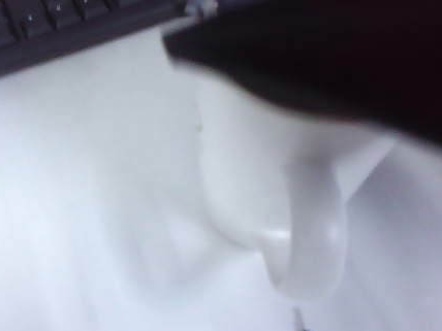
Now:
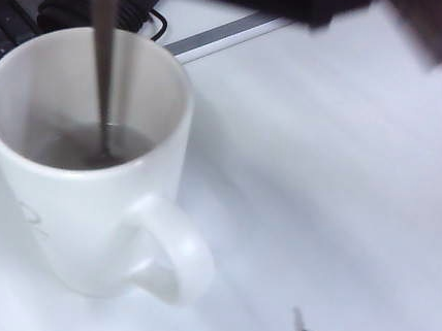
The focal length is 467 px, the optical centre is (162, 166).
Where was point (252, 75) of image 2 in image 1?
hidden
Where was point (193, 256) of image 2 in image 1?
moved
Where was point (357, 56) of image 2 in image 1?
out of view
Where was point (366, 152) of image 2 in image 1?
out of view
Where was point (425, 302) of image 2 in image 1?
out of view
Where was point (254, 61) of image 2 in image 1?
out of view
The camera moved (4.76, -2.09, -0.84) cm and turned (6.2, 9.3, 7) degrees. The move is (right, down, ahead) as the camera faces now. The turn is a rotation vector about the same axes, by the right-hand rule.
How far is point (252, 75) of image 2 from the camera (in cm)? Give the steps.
Match in image 1: hidden, so can't triangulate
Depth by eye ≈ 38.0 cm
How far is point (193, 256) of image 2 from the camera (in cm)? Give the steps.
Match in image 1: it moved, so can't triangulate
Depth by eye ≈ 17.1 cm
